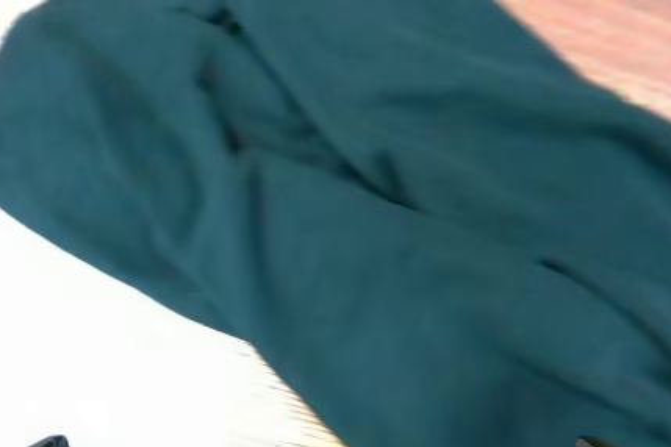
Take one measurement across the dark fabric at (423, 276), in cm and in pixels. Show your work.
True size ~ 23.1 cm
Opposite edges: (327, 424), (563, 65)
Size in the image = sqrt((563 - 327)**2 + (424 - 65)**2) = 430 px
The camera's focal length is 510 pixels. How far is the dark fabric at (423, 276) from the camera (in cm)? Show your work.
Distance = focal length * true size / size in the image = 510 * 23.1 / 430 = 27.4 cm
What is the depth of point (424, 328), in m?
0.260
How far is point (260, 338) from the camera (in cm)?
24.4
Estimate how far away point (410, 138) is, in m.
0.262
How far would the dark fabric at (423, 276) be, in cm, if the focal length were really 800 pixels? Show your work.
Distance = focal length * true size / size in the image = 800 * 23.1 / 430 = 43.0 cm
